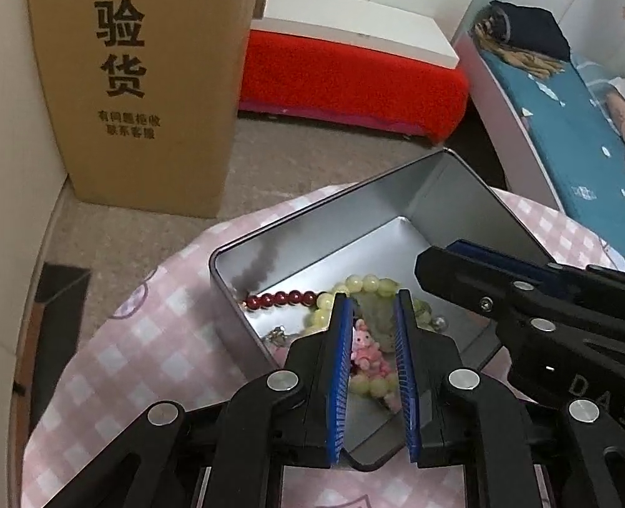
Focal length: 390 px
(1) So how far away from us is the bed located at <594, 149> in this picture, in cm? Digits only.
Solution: 95.5
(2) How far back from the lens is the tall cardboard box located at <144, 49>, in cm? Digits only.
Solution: 61.3
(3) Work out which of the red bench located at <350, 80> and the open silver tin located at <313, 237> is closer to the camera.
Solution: open silver tin
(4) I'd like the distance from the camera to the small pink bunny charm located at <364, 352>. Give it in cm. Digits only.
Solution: 19.0
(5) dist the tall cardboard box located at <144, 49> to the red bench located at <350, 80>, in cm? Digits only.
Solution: 68.1
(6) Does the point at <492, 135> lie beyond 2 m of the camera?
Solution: No.
